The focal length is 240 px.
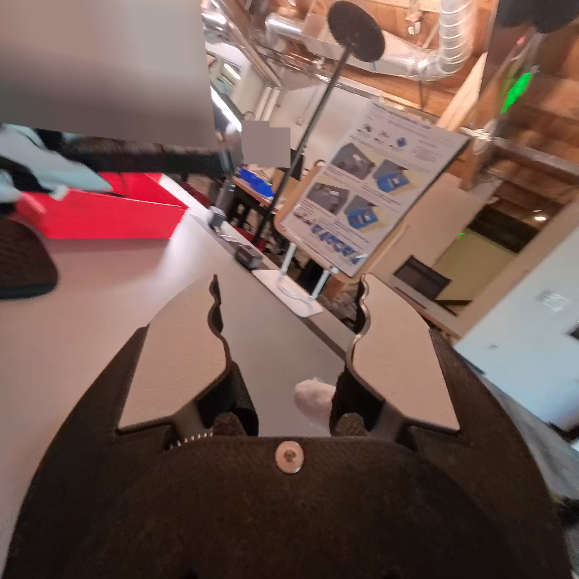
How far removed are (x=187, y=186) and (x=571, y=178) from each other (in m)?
6.175

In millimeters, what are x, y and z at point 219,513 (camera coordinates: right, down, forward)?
(-12, 39, 42)

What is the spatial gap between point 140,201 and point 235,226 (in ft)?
7.614

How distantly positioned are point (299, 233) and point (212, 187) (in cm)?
268.4

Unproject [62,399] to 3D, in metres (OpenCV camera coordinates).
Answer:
(-0.233, 0.113, 0.249)

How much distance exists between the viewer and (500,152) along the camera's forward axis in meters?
4.752

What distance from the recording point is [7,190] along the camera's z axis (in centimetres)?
25.5

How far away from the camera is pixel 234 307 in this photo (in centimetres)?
55.2

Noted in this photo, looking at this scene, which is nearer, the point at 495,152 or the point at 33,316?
the point at 33,316

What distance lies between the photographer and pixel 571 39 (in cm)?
240.1

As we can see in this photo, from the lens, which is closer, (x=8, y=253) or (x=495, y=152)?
(x=8, y=253)

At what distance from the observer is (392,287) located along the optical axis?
5.796 feet

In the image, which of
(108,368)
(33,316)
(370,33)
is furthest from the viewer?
(370,33)

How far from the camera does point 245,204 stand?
279.2 centimetres

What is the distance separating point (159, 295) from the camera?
0.452 meters

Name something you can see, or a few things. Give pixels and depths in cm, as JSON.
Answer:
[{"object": "red box", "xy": [103, 210], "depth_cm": 45.4}, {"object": "stand", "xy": [360, 200], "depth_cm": 65.6}, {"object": "pale worktop", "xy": [94, 297], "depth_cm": 37.2}]

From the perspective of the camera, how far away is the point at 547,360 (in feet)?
11.549

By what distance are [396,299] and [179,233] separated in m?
0.739
